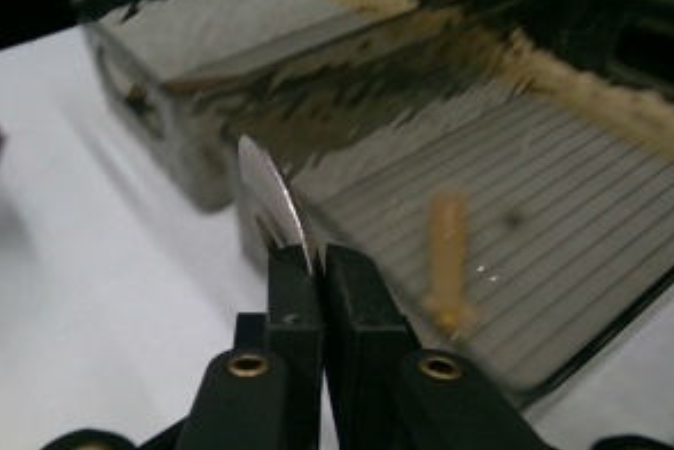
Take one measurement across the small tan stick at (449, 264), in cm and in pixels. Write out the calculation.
Actual size: about 1.7 cm
Endpoints: (429, 264), (466, 264)
Apparent size = 466 - 429 = 37 px
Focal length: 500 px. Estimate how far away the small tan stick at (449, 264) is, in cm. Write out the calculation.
Distance = focal length * actual size / apparent size = 500 * 1.7 / 37 = 23.0 cm
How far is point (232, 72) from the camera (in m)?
0.389
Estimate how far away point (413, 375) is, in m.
0.065
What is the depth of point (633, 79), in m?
0.302
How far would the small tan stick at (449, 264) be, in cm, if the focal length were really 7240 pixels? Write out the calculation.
Distance = focal length * actual size / apparent size = 7240 * 1.7 / 37 = 332.6 cm
